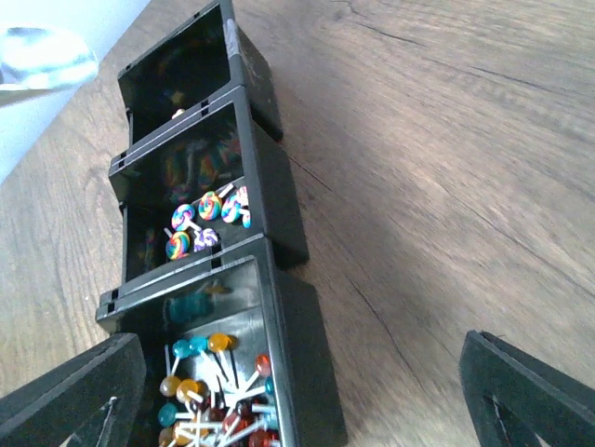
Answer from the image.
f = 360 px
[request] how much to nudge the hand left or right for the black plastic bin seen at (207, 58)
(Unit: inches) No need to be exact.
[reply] Left: 4 in
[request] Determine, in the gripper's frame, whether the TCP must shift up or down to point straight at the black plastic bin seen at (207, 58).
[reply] Up
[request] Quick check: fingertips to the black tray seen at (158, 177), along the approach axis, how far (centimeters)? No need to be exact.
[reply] Approx. 23 cm
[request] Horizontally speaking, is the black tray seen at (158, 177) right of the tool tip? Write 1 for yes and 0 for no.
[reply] 0
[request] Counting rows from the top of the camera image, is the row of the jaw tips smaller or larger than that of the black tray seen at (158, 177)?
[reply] Larger
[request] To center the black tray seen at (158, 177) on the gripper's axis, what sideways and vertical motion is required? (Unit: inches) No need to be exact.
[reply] Left: 5 in; down: 1 in
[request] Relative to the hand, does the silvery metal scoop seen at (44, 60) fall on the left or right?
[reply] Left
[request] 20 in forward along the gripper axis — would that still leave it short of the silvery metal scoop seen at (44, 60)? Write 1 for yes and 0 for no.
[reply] 0
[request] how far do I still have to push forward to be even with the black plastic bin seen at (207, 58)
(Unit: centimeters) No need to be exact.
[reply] Approx. 32 cm
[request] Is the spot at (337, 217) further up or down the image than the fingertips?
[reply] Up
